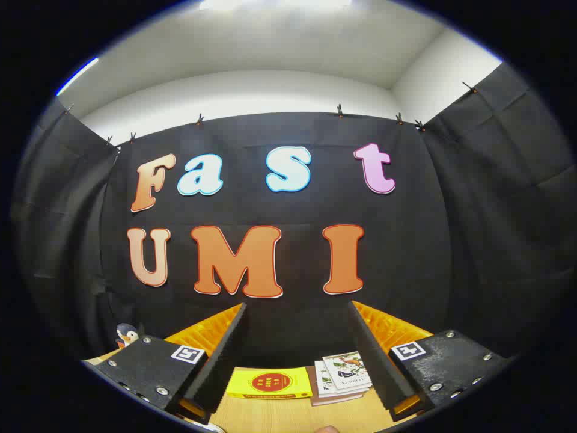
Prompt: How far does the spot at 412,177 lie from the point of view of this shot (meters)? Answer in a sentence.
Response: The estimated depth of the spot at 412,177 from the camera is 0.807 metres.

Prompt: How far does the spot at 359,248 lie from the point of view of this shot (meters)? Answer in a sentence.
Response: The estimated depth of the spot at 359,248 from the camera is 0.715 metres.

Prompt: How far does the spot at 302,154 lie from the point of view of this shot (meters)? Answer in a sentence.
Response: The estimated depth of the spot at 302,154 from the camera is 0.847 metres.

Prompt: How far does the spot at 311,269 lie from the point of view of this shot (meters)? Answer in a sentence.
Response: The estimated depth of the spot at 311,269 from the camera is 0.694 metres.

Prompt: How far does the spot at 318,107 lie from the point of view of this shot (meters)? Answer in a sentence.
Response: The estimated depth of the spot at 318,107 from the camera is 1.165 metres.

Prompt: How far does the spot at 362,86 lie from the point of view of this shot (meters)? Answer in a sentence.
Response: The estimated depth of the spot at 362,86 from the camera is 1.369 metres.

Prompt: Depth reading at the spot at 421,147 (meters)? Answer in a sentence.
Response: The z-distance from the camera to the spot at 421,147 is 0.862 metres.

